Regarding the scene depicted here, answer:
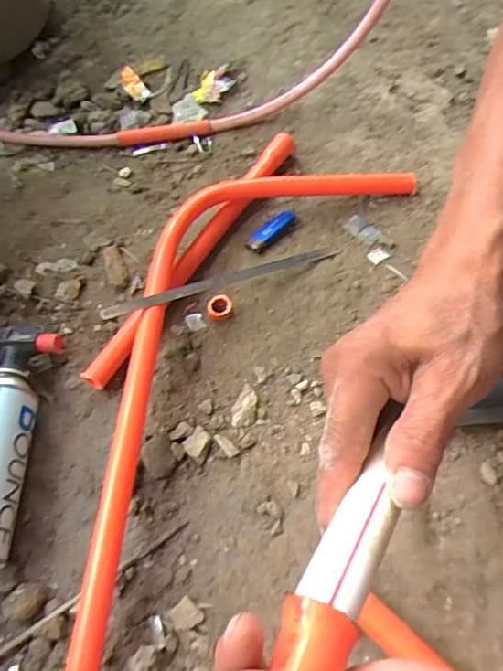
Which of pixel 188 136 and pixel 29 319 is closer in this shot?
pixel 29 319

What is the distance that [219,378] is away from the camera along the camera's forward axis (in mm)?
574

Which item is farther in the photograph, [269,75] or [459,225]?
[269,75]

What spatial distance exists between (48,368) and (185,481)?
0.202 meters

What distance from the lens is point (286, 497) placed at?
0.502 metres

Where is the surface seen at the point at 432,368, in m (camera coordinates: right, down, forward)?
(0.085, 0.016, 0.241)

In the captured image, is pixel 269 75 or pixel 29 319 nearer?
pixel 29 319

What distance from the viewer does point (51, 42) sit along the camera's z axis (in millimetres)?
746

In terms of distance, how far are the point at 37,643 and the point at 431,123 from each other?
2.671ft

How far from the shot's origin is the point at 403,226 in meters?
0.680

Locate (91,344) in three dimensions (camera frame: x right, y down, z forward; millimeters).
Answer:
(-184, 10, 592)

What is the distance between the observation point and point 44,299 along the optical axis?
61.2cm

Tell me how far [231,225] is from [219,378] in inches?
8.37

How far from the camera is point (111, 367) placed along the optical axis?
54.8cm

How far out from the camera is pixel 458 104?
0.804 m

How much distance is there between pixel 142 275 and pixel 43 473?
0.252m

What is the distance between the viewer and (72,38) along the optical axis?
755 millimetres

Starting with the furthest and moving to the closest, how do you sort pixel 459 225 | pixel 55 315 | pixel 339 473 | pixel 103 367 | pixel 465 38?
pixel 465 38, pixel 55 315, pixel 103 367, pixel 459 225, pixel 339 473

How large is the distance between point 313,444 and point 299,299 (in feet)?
0.598

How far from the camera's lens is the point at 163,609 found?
0.455 meters

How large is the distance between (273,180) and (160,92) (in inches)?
10.32

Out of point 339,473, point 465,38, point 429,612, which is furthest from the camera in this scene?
point 465,38

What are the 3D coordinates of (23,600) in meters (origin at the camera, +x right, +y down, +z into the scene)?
(-0.199, 0.231, 0.450)
